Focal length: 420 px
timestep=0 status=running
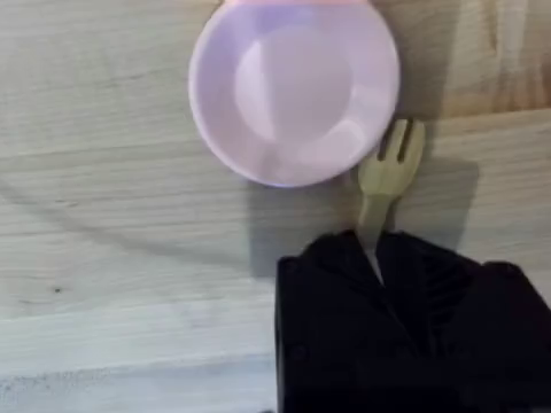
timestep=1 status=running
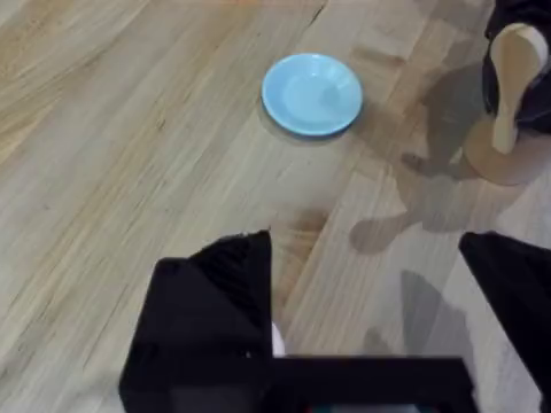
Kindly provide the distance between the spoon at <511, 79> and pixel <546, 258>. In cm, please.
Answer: 9.6
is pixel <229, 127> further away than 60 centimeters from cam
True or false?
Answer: False.
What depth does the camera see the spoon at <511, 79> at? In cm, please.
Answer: 22.2
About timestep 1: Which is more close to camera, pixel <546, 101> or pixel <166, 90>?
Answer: pixel <546, 101>
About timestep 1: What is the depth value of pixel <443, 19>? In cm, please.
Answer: 38.7
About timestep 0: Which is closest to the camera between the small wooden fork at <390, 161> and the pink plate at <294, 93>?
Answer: pink plate
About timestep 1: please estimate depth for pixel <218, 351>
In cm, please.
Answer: 10.7
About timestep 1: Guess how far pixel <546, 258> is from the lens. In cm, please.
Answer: 19.0
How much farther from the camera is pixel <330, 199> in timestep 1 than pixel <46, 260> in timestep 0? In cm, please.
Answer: 9.9
